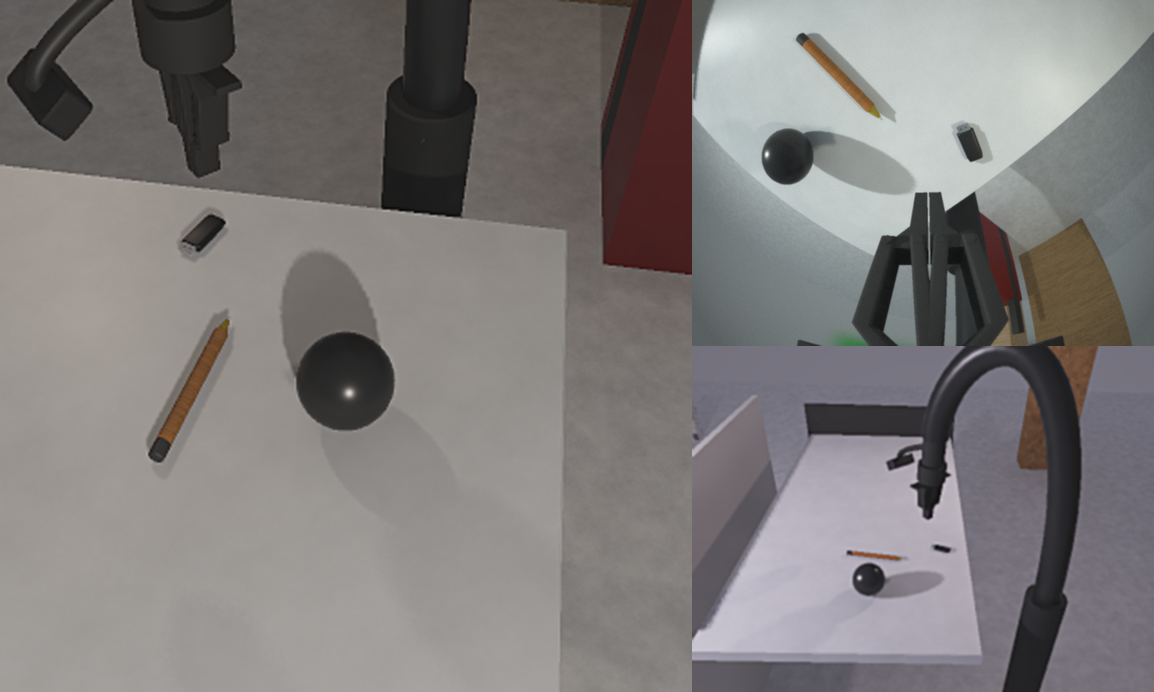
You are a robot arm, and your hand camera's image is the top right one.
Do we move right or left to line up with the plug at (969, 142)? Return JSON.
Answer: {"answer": "right"}
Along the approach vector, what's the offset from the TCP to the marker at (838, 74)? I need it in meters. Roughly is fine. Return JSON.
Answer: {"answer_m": 0.11}
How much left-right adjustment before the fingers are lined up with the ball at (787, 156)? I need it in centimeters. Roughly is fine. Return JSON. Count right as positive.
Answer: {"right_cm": -15}
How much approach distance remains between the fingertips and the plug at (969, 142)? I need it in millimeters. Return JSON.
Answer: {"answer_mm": 102}
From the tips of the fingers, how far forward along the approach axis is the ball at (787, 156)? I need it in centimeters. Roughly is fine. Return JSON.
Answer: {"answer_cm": 6}
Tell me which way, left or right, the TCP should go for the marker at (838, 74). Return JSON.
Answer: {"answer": "left"}
